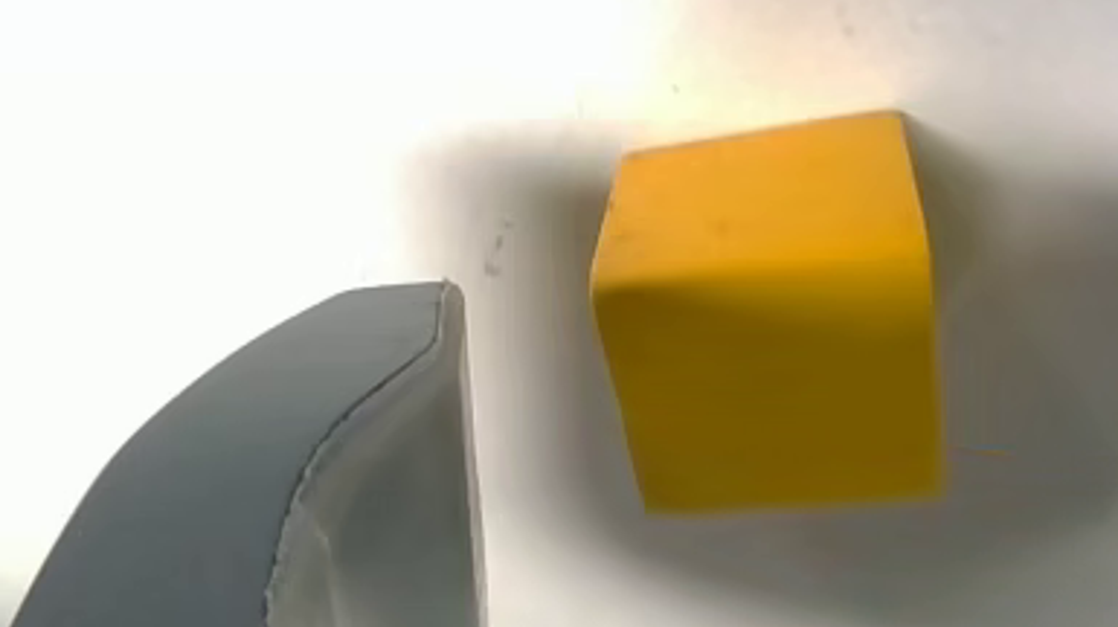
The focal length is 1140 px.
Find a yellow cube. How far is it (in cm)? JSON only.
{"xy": [776, 312], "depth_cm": 13.8}
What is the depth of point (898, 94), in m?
0.159
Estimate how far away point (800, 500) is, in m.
0.154
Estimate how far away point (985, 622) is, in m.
0.212
